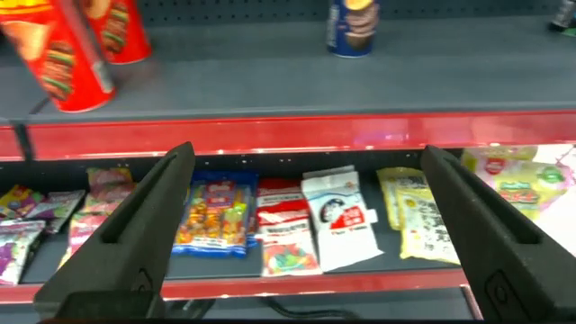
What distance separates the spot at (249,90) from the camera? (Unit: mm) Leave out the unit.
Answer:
366
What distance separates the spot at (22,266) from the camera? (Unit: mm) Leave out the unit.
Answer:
658
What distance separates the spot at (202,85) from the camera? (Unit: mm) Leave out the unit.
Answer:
379
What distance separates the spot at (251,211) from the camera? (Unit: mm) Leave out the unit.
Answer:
725
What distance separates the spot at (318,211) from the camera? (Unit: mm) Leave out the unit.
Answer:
688
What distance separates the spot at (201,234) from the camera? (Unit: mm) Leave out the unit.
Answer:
665
